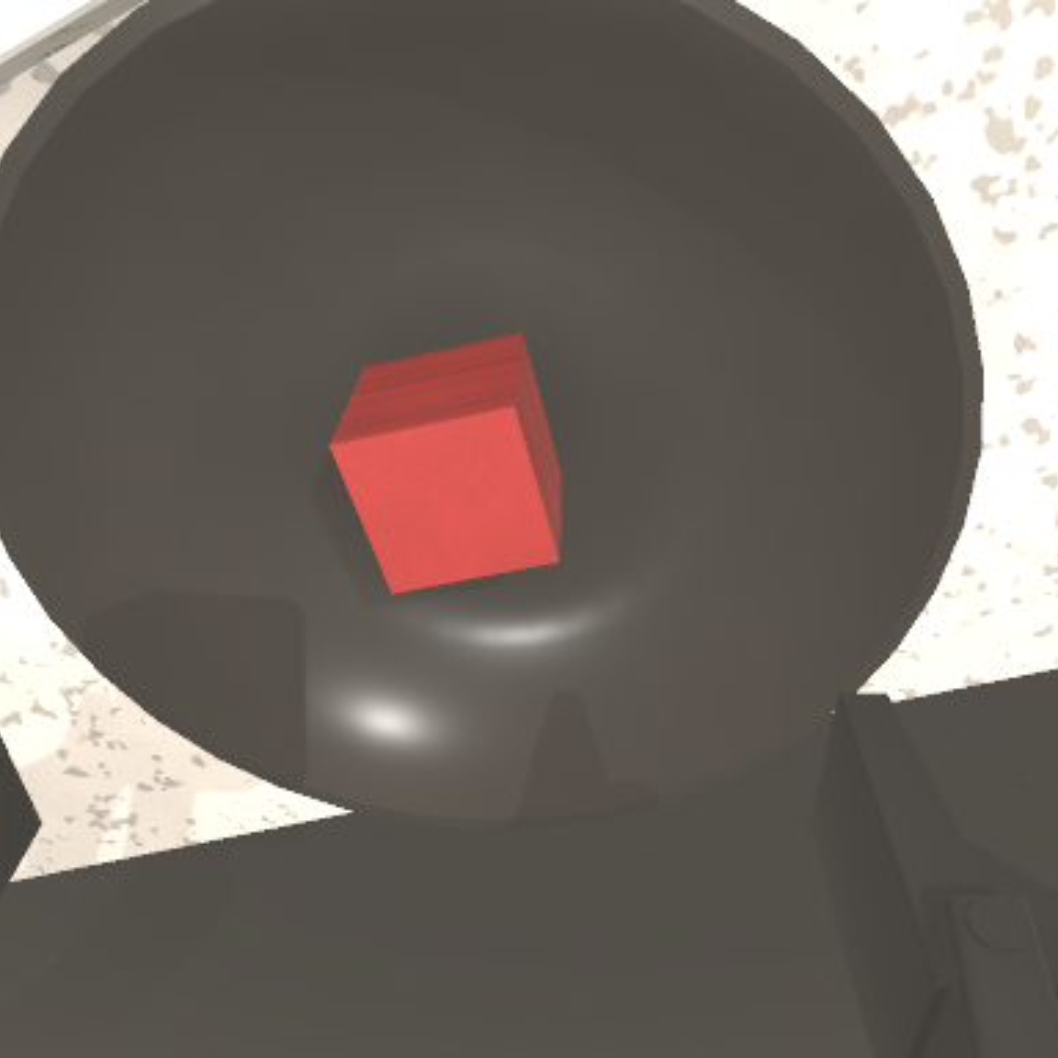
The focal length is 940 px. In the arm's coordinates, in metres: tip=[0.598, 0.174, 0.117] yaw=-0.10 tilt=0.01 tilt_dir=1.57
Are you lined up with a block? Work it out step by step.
Block: pixel (453, 464)
Going straight down, the gripper lands at: (463, 506)
Offset right in the image ≈ -0.001 m
Offset up in the image ≈ 0.008 m
Image right, in the arm's axes = (cos(yaw), sin(yaw)) = (cos(-0.10), sin(-0.10)) = (0.995, -0.100)
Image up, in the arm's axes = (-sin(yaw), cos(yaw)) = (0.100, 0.995)
Move = offset right · image right + offset up · image up = -0.001 · (0.995, -0.100) + 0.008 · (0.100, 0.995) = (0.000, 0.008) m
New position = tip + move = (0.598, 0.174) + (0.000, 0.008) = (0.598, 0.182) m
Length of the move = √(0.000² + 0.008²) = 0.008 m
Lined up (within 0.02 m)? 0.008 < 0.02, so yes
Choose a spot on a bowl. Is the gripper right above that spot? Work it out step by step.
Bowl: pixel (433, 216)
Going straight down, the gripper lands at: (463, 506)
Offset right in the image ≈ -0.005 m
Offset up in the image ≈ 0.039 m
Image right, in the arm's axes = (cos(yaw), sin(yaw)) = (cos(-0.10), sin(-0.10)) = (0.995, -0.100)
Image up, in the arm's axes = (-sin(yaw), cos(yaw)) = (0.100, 0.995)
Move = offset right · image right + offset up · image up = -0.005 · (0.995, -0.100) + 0.039 · (0.100, 0.995) = (-0.001, 0.039) m
New position = tip + move = (0.598, 0.174) + (-0.001, 0.039) = (0.597, 0.213) m
Length of the move = √((-0.001)² + 0.039²) = 0.039 m
Lined up (within 0.02 m)? 0.039 ≥ 0.02, so no
